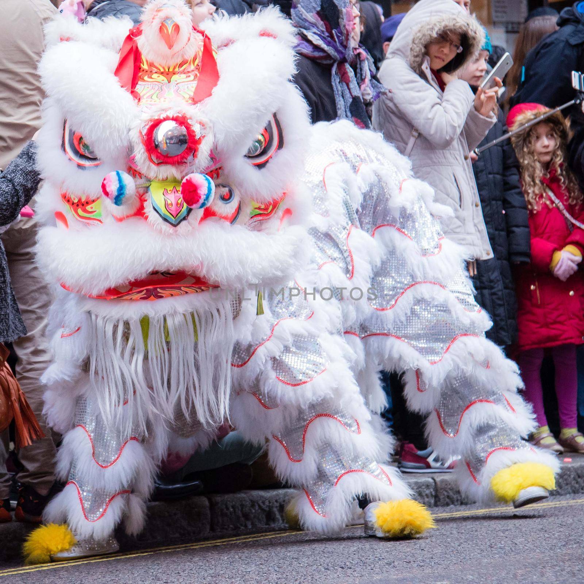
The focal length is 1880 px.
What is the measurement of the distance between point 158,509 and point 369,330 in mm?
985

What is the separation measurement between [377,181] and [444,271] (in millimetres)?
405

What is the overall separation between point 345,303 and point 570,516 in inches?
46.3

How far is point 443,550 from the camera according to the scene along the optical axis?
5.34m

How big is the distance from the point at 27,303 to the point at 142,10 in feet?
3.62

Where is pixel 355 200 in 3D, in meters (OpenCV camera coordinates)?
(0.22, -0.32, 6.52)

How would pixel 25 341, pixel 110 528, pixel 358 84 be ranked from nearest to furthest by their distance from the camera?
pixel 110 528 < pixel 25 341 < pixel 358 84

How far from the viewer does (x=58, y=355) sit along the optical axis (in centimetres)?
547

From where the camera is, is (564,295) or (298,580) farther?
(564,295)

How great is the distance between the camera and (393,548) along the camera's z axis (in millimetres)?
5441

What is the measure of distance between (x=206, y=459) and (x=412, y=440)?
2.02 m

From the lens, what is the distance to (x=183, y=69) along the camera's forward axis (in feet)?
16.9

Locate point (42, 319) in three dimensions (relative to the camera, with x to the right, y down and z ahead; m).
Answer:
(-0.88, 0.10, 6.62)

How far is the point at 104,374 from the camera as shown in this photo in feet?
17.3

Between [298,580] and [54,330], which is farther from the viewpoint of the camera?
[54,330]

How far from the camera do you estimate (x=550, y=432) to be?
9414 mm

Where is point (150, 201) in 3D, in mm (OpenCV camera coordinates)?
(-364, -232, 4816)

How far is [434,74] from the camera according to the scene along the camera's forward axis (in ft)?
28.2

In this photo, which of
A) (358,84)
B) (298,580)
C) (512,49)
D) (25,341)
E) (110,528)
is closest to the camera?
(298,580)

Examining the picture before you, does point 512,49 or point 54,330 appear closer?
point 54,330

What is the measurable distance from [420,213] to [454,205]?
1341 mm

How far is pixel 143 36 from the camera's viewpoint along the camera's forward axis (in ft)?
16.9

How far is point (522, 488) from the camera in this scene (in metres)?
6.28
